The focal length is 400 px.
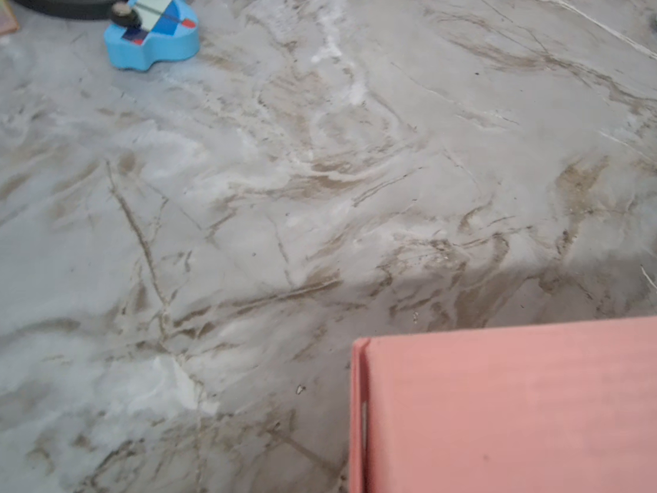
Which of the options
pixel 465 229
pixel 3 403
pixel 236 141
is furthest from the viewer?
pixel 236 141

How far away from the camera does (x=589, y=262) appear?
21.4 cm

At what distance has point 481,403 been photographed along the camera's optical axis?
0.206 ft

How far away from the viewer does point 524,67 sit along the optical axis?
0.31 meters

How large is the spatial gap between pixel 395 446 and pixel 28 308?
0.18 metres

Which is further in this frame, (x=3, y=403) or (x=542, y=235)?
(x=542, y=235)

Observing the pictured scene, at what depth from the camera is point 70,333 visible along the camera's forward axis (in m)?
0.18

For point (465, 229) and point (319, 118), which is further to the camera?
point (319, 118)

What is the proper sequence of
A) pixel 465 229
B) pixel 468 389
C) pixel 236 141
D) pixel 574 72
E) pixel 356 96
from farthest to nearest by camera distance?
pixel 574 72 → pixel 356 96 → pixel 236 141 → pixel 465 229 → pixel 468 389

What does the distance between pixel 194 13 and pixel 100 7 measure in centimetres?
5.7

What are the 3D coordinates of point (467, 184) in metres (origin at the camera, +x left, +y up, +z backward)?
(-0.086, 0.034, -0.241)

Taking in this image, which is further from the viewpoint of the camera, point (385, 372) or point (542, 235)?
point (542, 235)

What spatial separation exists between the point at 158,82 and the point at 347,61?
0.12 m

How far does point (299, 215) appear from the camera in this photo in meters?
0.22

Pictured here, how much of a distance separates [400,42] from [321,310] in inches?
8.77

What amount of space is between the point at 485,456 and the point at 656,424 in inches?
1.17

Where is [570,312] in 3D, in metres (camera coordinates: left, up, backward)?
(-0.129, -0.033, -0.196)

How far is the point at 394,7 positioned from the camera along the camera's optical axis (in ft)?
1.12

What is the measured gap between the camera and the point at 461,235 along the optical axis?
21.9 centimetres

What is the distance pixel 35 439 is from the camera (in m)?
0.15

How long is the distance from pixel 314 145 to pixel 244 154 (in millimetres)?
42

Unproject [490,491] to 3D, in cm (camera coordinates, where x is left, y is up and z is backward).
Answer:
(-2.3, -3.3, -5.1)

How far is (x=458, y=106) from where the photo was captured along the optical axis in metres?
0.28
